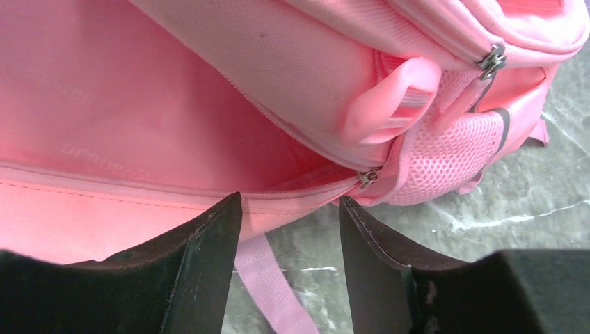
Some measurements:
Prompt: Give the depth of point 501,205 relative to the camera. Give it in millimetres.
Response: Approx. 301 mm.

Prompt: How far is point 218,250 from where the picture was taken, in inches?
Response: Approx. 4.4 in.

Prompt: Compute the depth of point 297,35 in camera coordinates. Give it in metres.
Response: Approx. 0.095 m.

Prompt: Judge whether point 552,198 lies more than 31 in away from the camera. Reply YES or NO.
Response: NO.

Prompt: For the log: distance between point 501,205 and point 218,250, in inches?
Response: Approx. 11.8 in.

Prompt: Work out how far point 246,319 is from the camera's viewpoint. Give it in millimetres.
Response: Approx. 214 mm.

